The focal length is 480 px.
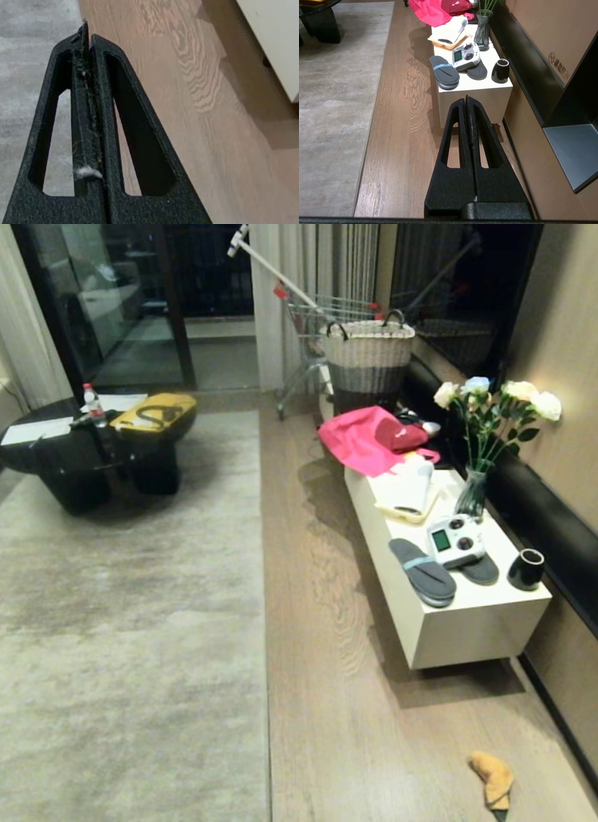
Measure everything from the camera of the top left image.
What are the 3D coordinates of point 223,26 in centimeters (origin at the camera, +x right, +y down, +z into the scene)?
(23.0, -27.8, 161.9)

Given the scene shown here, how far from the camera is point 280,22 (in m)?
1.32

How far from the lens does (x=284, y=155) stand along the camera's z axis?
1.35 metres

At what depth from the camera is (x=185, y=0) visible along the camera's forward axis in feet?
5.49

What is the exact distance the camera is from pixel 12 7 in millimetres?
1517

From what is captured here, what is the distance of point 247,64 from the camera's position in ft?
5.03

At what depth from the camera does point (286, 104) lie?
4.796 feet

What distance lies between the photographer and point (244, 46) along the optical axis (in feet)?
5.19

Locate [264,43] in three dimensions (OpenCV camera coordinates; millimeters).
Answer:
(311, -193, 1422)

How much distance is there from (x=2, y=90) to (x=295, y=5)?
791mm

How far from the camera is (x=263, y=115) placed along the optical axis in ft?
4.67

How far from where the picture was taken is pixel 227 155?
52.01 inches

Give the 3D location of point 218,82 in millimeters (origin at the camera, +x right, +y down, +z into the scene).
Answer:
(193, -88, 1469)

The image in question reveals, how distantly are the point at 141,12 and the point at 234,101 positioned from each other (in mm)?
428
